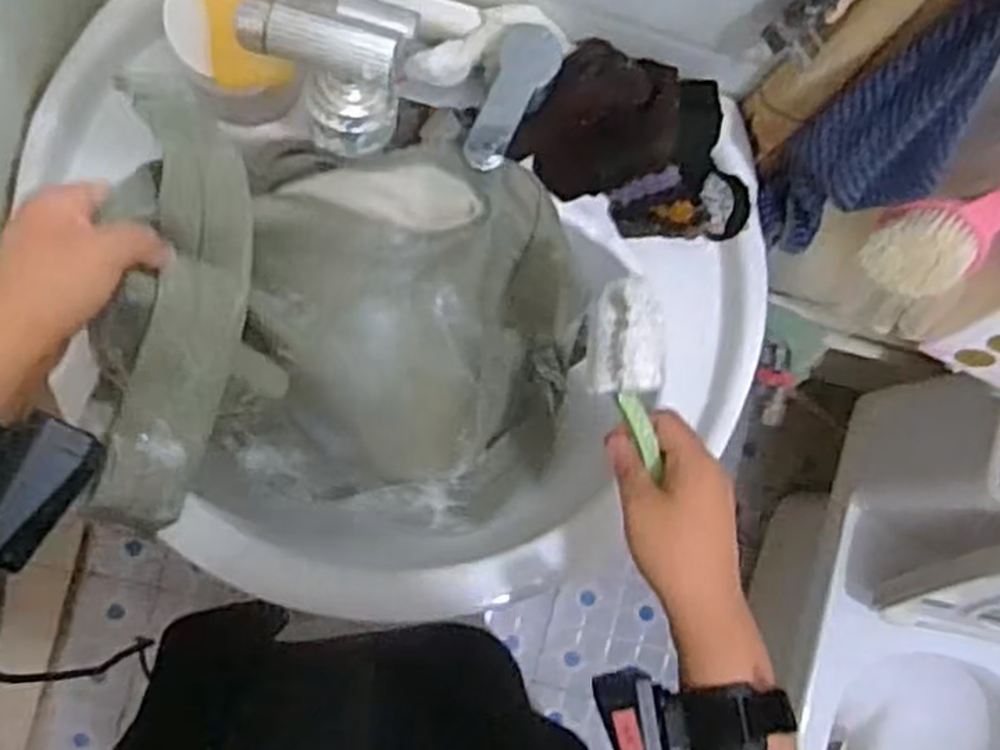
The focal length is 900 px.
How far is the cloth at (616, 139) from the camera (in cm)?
63.6
